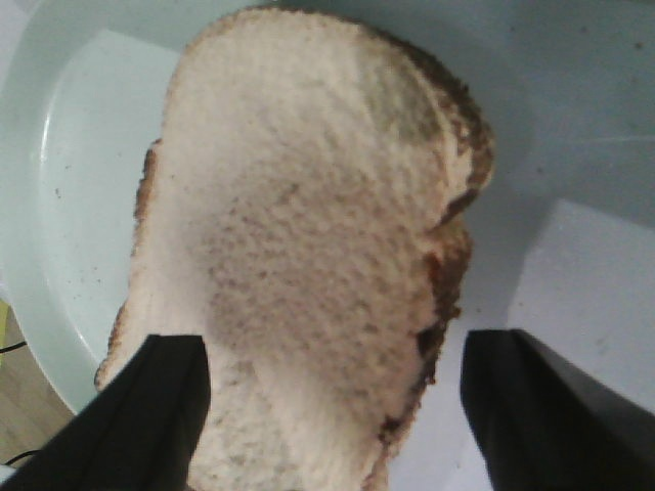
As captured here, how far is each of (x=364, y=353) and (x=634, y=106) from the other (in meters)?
0.089

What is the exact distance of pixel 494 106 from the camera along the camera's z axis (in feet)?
0.458

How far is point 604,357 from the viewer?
13.2cm

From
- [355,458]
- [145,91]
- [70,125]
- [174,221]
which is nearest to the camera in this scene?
[355,458]

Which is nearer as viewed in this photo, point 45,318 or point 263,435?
point 263,435

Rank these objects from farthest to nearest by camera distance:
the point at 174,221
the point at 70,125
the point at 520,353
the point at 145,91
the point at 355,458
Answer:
the point at 70,125 > the point at 145,91 > the point at 174,221 > the point at 355,458 > the point at 520,353

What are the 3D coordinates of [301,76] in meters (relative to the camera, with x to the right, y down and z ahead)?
(-0.005, -0.038, 0.122)

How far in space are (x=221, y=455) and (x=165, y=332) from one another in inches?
1.59

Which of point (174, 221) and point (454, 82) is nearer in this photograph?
point (454, 82)

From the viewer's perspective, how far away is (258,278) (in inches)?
5.33

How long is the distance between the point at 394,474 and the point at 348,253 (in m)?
0.090

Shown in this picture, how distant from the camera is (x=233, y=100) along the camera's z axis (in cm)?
13.5

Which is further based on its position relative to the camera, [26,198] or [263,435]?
[26,198]

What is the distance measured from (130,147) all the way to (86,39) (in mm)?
48

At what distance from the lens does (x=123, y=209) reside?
21.6cm

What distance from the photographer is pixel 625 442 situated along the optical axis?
0.071 metres

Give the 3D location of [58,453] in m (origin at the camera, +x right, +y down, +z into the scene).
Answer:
(-0.039, 0.032, 0.075)

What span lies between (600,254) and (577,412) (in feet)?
0.208

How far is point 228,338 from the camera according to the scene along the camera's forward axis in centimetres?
14.3

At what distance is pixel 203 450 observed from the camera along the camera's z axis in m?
0.151

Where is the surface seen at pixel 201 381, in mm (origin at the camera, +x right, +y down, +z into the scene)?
(-26, 31, 106)

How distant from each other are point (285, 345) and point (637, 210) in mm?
95

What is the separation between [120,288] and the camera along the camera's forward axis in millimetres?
222
